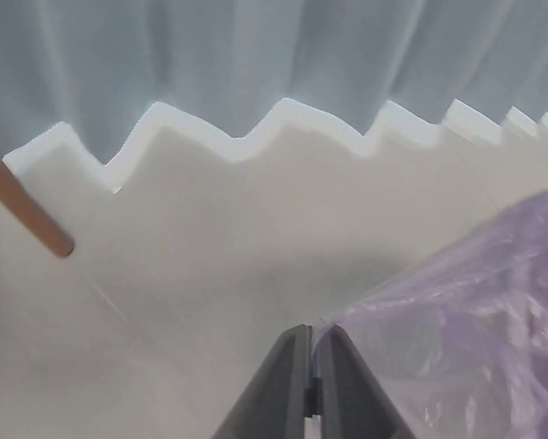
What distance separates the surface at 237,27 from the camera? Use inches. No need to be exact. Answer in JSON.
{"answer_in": 11}
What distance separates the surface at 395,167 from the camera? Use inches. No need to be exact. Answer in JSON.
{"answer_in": 18}
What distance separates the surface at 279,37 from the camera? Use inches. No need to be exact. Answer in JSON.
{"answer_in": 13}
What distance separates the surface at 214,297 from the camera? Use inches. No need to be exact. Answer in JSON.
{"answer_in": 13}
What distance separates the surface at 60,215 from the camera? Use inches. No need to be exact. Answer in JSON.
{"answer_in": 14}
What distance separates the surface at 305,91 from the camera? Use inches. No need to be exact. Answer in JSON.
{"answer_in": 18}
